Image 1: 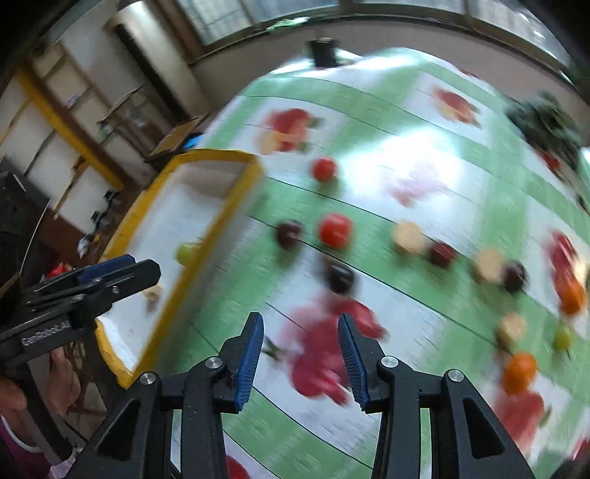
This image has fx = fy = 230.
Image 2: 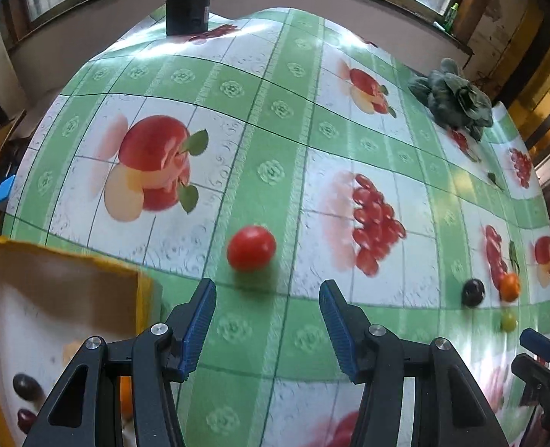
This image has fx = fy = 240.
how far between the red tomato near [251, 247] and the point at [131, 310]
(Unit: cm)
Roughly 9 centimeters
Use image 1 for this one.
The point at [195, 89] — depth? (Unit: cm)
Roughly 130 centimeters
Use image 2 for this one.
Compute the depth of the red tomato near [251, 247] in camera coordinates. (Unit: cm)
Roughly 14 centimeters
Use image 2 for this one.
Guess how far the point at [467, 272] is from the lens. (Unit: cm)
Roughly 19 centimeters
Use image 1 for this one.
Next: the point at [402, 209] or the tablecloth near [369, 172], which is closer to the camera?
The point at [402, 209]
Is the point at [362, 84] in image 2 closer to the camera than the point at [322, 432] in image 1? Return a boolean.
False
